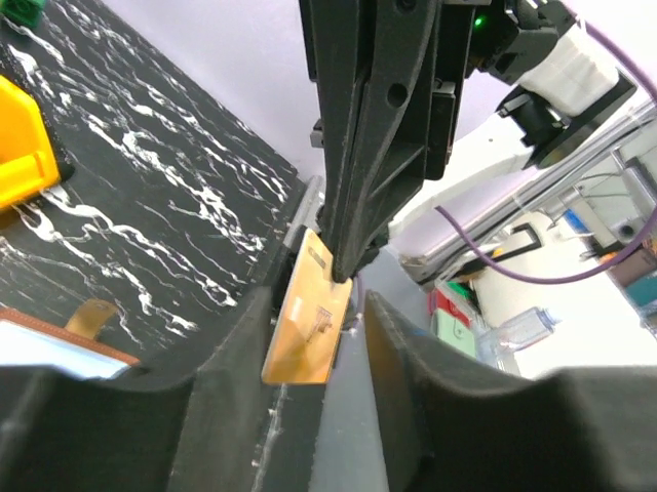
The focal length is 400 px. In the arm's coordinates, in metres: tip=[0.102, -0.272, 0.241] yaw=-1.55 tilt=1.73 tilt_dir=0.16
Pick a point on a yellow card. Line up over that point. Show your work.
Yellow card: pixel (306, 333)
Spot straight below the gripper: (298, 312)
Offset right in the picture ≈ 0.011 m
Offset up in the picture ≈ 0.002 m
Picture right, in the arm's axes = (cos(yaw), sin(yaw)) = (cos(-1.55), sin(-1.55)) = (0.021, -1.000)
Picture up, in the arm's axes = (-sin(yaw), cos(yaw)) = (1.000, 0.021)
Move = offset right × picture right + offset up × picture up = 0.011 × (0.021, -1.000) + 0.002 × (1.000, 0.021) = (0.002, -0.011) m
Target = tip + move = (0.102, -0.272) + (0.002, -0.011) = (0.104, -0.283) m
Length of the move = √(0.002² + (-0.011)²) = 0.011 m
Lined up already (within 0.02 m)? 0.011 < 0.02, so yes
